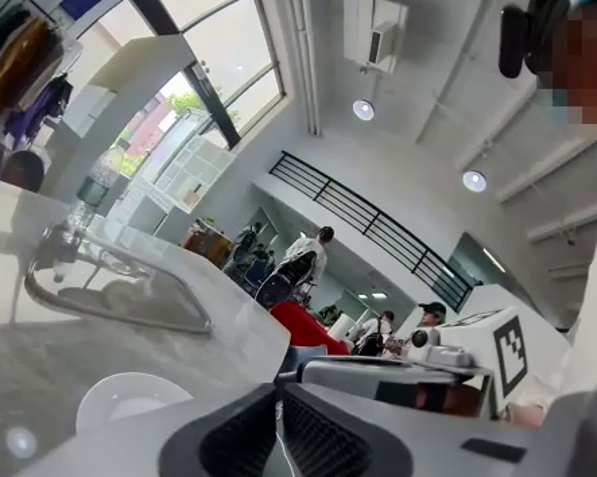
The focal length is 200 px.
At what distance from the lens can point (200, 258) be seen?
971 mm

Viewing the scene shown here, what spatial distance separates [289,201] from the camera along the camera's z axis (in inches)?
204.25

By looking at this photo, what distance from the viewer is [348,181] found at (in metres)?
5.43

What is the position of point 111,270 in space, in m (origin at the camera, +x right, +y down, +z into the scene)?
(-0.370, 0.046, 0.304)

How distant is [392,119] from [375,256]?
382.9 cm

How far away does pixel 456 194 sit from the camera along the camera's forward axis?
5093 mm

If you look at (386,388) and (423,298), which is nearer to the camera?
(386,388)

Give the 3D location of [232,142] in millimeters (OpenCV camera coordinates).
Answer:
(-1432, -2228, 4384)

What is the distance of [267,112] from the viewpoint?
470.0 centimetres

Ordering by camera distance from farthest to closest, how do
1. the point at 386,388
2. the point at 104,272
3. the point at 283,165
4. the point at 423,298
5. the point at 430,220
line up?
the point at 283,165 → the point at 430,220 → the point at 423,298 → the point at 104,272 → the point at 386,388

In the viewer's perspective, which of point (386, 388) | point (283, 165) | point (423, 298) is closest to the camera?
point (386, 388)

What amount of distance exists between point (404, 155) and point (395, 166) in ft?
1.66

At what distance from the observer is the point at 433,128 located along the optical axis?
4693mm

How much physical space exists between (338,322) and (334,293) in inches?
243.73

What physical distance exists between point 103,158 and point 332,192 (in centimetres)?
532.7

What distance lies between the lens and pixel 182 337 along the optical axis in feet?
1.00

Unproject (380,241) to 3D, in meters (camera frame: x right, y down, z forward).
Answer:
(2.027, 0.042, 4.935)

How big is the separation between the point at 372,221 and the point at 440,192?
2.25m

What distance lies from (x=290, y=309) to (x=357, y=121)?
6.25 meters

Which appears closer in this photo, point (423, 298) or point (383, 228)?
point (423, 298)

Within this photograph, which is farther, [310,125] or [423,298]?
[310,125]

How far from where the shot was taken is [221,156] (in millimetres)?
3049

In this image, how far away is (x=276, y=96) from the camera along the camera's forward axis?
4808 millimetres
